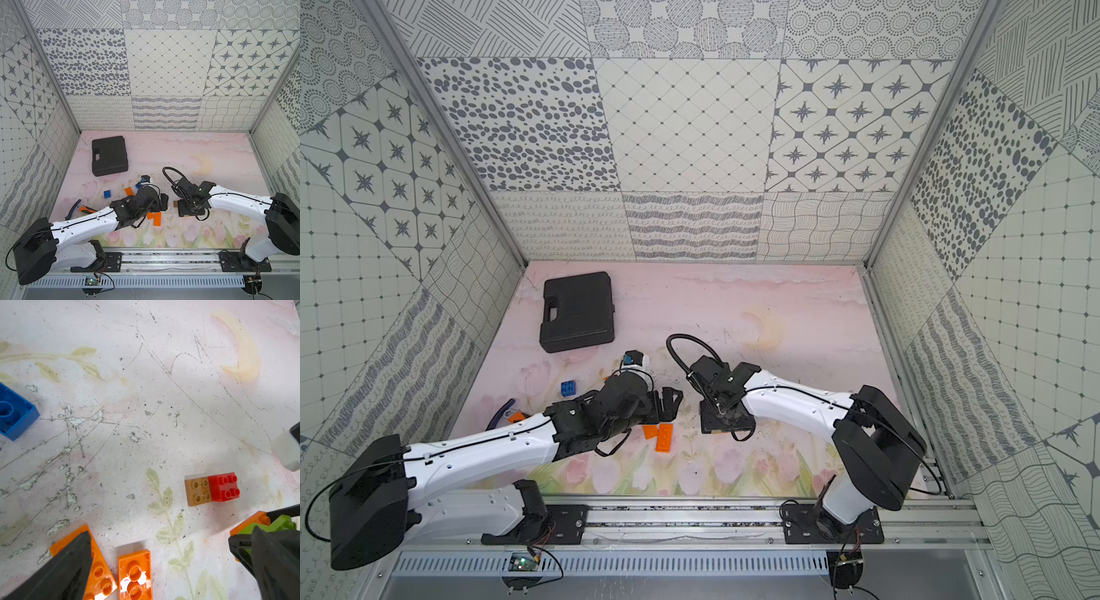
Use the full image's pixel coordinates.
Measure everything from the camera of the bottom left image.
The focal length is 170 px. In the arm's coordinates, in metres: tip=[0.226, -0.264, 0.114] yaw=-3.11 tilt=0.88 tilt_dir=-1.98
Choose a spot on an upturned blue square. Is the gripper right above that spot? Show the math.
Upturned blue square: pixel (1, 411)
Where the gripper would land: (129, 523)
Error right in the image ≈ -0.118 m
Error up in the image ≈ 0.089 m
Image right, in the arm's axes = (cos(yaw), sin(yaw)) = (cos(-3.11), sin(-3.11)) = (-1.000, -0.032)
Image up, in the arm's axes = (-sin(yaw), cos(yaw)) = (0.032, -1.000)
Move = error right × image right + error up × image up = -0.118 × (-1.000, -0.032) + 0.089 × (0.032, -1.000) = (0.121, -0.085) m
New position = tip + move = (0.226, -0.264) + (0.121, -0.085) = (0.347, -0.349) m
Length of the move = √(0.121² + (-0.085)²) = 0.148 m
Lined up (within 0.02 m)? 0.148 ≥ 0.02, so no
